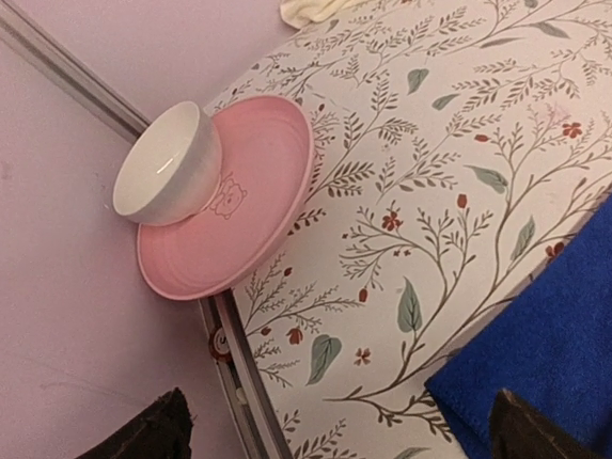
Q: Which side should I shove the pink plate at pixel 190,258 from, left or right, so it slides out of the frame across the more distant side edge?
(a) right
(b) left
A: (b) left
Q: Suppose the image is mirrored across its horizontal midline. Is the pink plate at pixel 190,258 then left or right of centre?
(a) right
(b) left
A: (b) left
